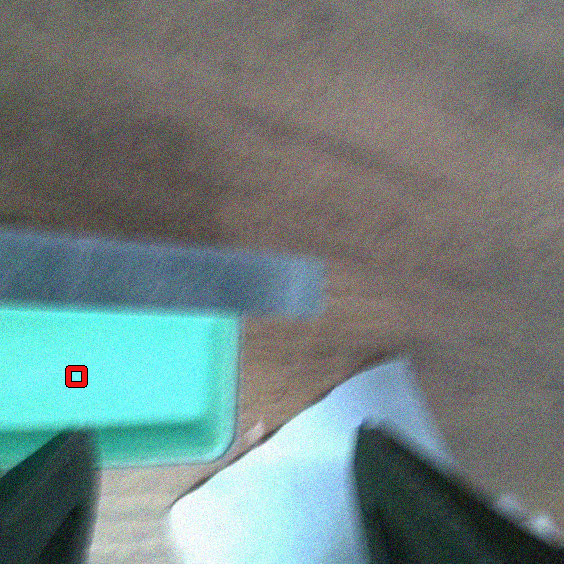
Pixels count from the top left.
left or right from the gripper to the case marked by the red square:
Left.
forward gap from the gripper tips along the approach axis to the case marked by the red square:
3 inches.
